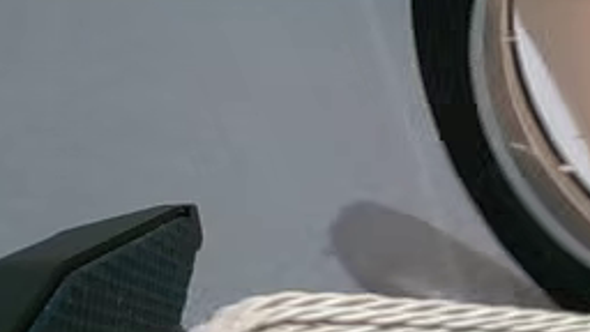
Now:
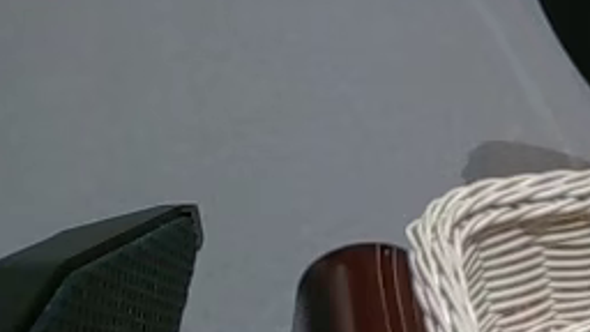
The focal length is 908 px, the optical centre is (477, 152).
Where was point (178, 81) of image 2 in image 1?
[58, 78]
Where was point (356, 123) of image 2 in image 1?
[233, 157]
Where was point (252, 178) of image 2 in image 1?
[111, 195]
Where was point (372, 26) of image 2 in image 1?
[273, 60]
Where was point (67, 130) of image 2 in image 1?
out of view
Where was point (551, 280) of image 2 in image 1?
out of view
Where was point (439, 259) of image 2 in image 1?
out of view
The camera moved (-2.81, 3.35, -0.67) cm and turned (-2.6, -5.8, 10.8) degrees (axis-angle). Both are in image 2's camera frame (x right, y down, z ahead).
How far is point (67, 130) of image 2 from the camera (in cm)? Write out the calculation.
Same point in image 1: out of view, so can't triangulate
Depth by eye ≈ 97.4 cm
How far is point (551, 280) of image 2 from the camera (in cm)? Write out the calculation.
Same point in image 1: out of view, so can't triangulate
Depth by eye ≈ 35.1 cm
